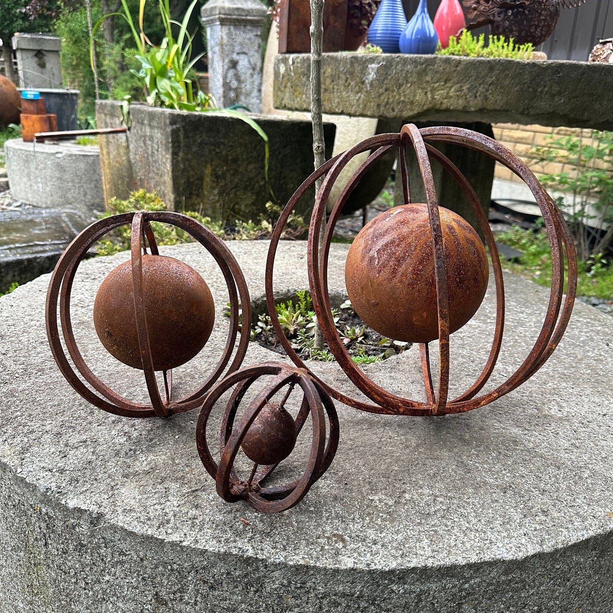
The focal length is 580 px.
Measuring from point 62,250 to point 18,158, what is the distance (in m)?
2.68

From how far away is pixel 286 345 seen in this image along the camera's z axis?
164 cm

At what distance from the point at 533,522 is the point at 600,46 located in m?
3.37

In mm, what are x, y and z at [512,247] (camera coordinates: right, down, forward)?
(1685, -478, 4715)

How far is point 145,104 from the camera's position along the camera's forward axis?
446 centimetres

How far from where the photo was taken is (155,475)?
1353 millimetres

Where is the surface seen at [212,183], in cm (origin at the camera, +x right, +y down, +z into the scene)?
(-63, -82, 383)

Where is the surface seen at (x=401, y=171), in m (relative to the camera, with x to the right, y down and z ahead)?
(0.29, -0.41, 1.74)

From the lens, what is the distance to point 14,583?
1.44 metres

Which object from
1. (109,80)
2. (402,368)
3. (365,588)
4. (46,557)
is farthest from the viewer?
(109,80)

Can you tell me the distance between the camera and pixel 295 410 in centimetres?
162

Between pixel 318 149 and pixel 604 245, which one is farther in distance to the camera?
pixel 604 245

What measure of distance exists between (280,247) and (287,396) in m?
2.05

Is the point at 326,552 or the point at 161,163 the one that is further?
the point at 161,163

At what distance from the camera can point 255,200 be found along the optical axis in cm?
402

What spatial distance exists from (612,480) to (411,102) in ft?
6.53

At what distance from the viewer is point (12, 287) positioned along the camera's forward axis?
360cm

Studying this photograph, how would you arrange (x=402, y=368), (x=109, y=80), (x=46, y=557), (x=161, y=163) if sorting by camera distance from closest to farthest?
(x=46, y=557), (x=402, y=368), (x=161, y=163), (x=109, y=80)

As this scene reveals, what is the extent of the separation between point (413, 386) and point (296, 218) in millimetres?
2312

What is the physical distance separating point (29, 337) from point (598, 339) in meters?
2.11

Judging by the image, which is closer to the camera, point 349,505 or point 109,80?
point 349,505

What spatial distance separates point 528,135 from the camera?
5781mm

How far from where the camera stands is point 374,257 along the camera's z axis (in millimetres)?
1436
